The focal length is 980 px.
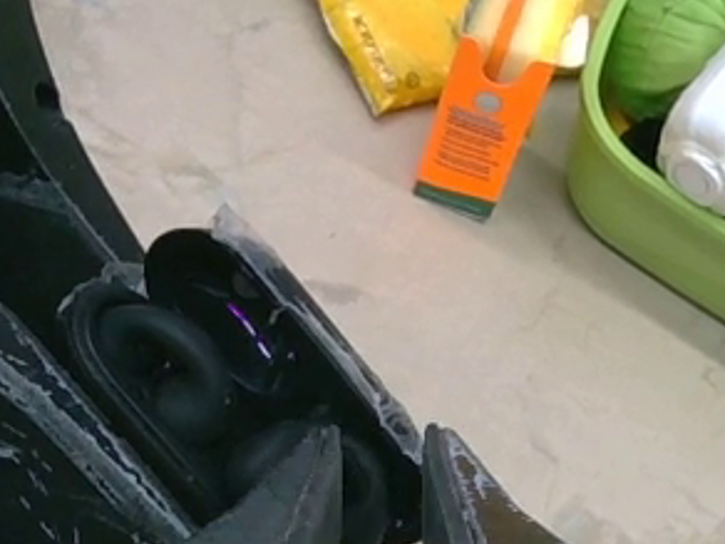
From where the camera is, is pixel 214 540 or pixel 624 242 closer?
pixel 214 540

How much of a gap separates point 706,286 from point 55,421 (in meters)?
0.465

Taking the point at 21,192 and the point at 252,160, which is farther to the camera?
the point at 252,160

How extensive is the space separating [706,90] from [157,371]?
1.281 feet

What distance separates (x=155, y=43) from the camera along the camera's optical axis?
1.856ft

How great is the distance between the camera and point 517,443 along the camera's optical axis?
0.482 meters

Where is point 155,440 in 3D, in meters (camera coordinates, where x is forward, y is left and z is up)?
(0.143, 0.031, -0.025)

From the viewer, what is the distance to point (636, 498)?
48.3cm

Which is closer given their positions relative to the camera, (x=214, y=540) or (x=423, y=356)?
(x=214, y=540)

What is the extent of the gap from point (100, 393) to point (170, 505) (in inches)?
0.76

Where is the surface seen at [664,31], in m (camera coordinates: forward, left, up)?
(0.550, -0.169, 0.134)

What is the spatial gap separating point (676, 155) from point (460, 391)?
157 millimetres

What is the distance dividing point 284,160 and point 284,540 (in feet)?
1.501

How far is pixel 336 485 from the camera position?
4.97 inches

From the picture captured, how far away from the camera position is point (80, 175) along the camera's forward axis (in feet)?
0.568

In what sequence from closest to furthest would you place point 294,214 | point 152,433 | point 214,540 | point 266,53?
point 214,540 → point 152,433 → point 294,214 → point 266,53

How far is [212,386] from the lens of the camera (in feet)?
0.484

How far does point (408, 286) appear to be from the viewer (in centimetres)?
51.7

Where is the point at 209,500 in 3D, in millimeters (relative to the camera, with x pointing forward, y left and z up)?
(145, 23, -34)

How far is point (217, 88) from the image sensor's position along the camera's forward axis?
559 millimetres

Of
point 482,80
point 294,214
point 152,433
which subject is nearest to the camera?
point 152,433

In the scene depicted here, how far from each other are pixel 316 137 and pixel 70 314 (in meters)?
0.418

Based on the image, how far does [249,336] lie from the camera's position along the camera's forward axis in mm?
156
